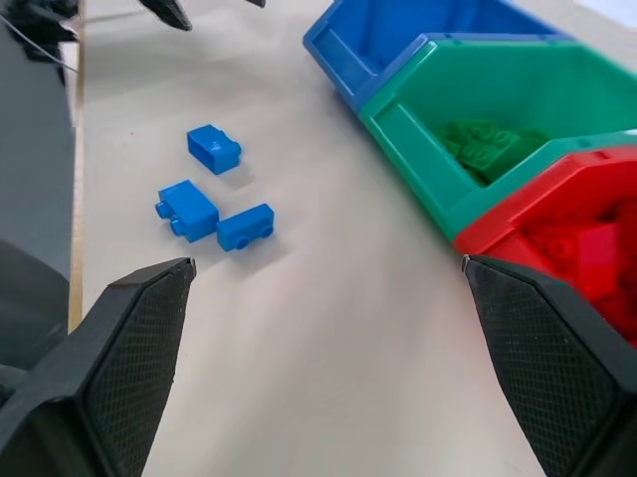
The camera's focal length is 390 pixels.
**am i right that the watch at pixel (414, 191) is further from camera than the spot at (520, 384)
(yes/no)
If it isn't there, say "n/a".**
n/a

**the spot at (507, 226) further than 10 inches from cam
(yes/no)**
no

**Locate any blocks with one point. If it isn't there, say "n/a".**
(214, 149)

